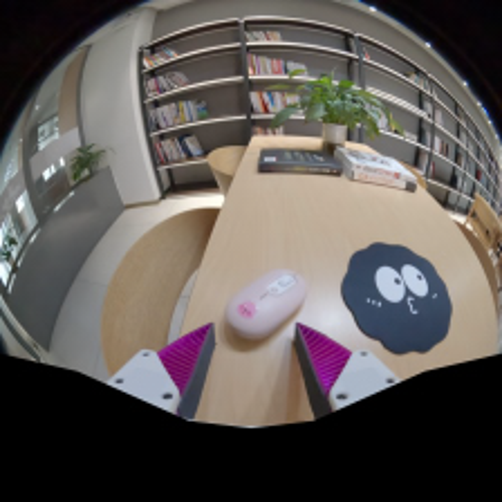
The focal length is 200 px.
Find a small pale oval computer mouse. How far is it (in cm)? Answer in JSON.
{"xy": [258, 310], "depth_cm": 18.7}
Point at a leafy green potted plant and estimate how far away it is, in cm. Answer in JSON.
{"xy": [341, 106], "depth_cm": 43.6}
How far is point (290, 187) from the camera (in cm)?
45.4
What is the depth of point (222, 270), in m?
0.277
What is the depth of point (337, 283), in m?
0.243
